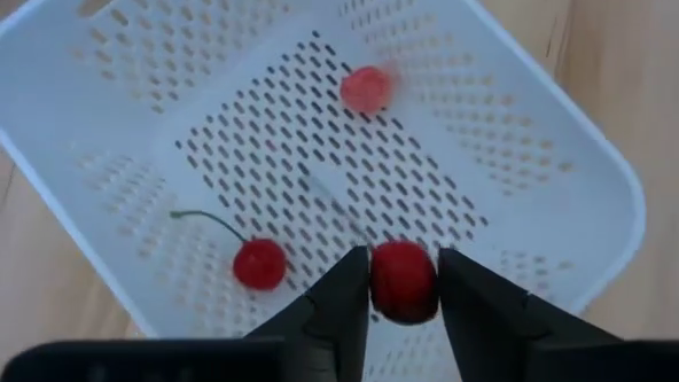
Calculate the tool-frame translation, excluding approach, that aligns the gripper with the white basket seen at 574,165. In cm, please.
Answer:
Right by 6.0 centimeters, up by 2.4 centimeters
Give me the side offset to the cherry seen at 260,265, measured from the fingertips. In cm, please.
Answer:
Left by 6.3 centimeters
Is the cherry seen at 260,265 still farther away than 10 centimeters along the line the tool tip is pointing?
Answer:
No
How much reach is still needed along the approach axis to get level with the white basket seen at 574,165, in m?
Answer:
Around 0.027 meters
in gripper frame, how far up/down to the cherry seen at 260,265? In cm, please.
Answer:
Down by 3.4 centimeters
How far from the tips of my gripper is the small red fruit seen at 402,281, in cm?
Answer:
Around 1.5 centimeters
